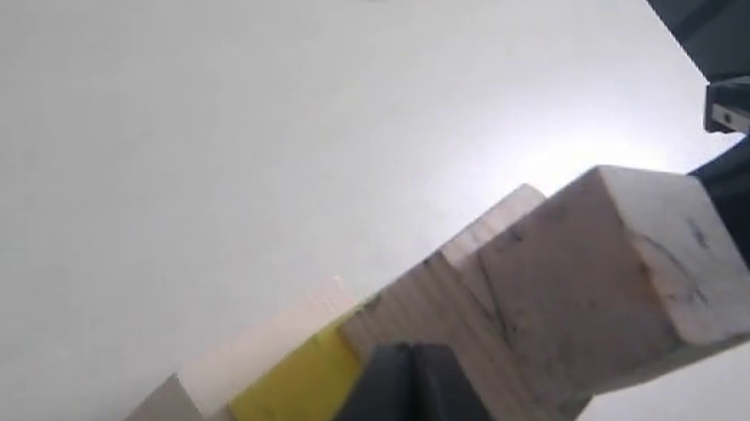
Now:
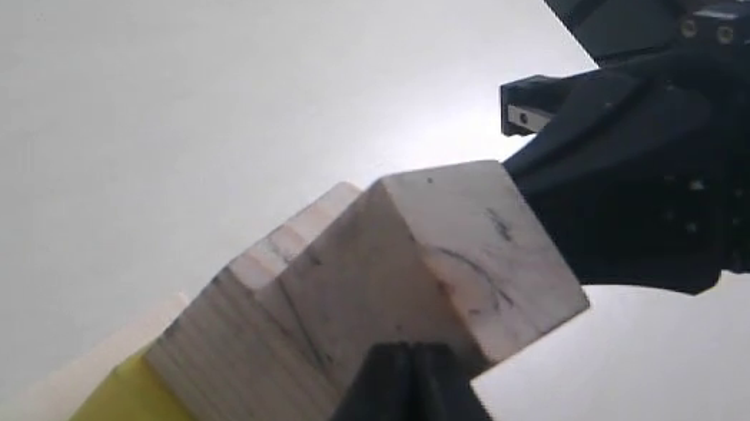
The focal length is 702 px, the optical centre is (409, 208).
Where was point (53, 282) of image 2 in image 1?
[210, 259]
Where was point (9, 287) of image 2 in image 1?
[174, 260]
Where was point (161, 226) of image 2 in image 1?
[300, 215]
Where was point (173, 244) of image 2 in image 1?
[311, 232]
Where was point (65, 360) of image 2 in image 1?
[218, 330]
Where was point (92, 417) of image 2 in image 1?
[281, 380]
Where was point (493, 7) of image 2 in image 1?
[608, 21]
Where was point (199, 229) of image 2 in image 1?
[333, 221]
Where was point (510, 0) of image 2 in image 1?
[625, 15]
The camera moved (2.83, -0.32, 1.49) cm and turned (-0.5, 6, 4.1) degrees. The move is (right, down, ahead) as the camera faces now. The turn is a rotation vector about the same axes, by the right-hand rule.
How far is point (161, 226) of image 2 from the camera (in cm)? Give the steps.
In image 1: (300, 215)
Lens distortion: small
Corrected for the turn = (300, 215) rotated by (0.5, -6, -4.1) degrees = (224, 220)
Shift in x = 224 - 161 = 63 px
Pixels from centre = 224 - 409 = -185 px
Depth = (focal length * move right - pixels from centre * move ahead) / shift = (702 * 2.83 - (-185) * 1.49) / 63 = (1986.66 - (-275.65)) / 63 = 2262.31 / 63 = 35.9 cm
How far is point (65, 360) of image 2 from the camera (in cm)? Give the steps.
In image 1: (218, 330)
Lens distortion: small
Corrected for the turn = (218, 330) rotated by (0.5, -6, -4.1) degrees = (146, 344)
Shift in x = 146 - 65 = 81 px
Pixels from centre = 146 - 409 = -263 px
Depth = (focal length * move right - pixels from centre * move ahead) / shift = (702 * 2.83 - (-263) * 1.49) / 81 = (1986.66 - (-391.87)) / 81 = 2378.53 / 81 = 29.4 cm
